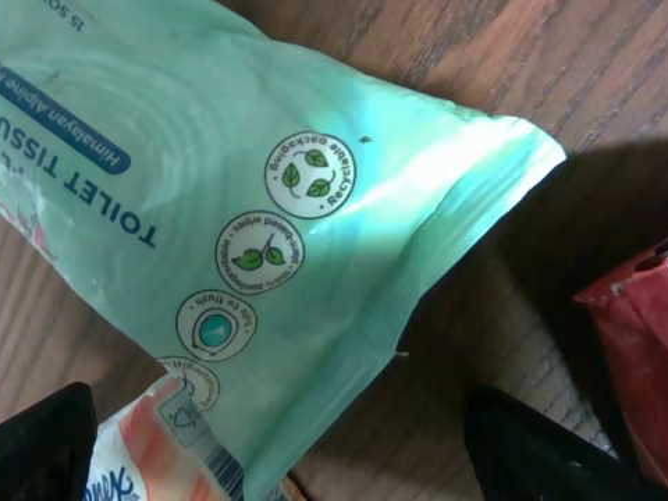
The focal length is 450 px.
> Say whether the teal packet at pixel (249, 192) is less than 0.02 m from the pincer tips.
no
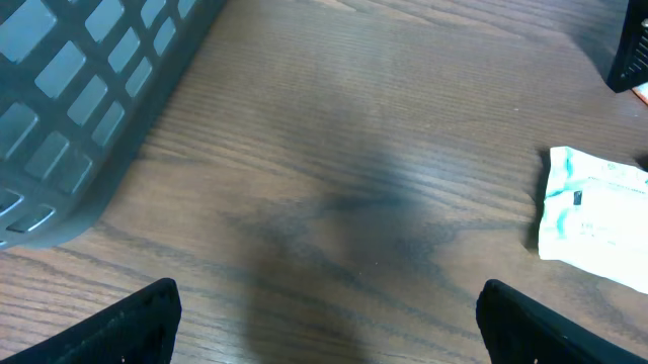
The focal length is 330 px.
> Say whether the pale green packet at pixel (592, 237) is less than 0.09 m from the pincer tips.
no
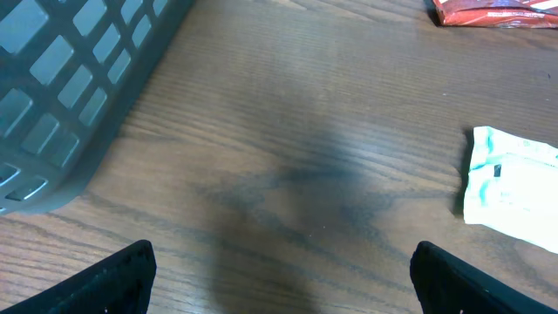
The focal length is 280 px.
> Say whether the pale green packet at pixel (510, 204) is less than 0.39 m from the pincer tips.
yes
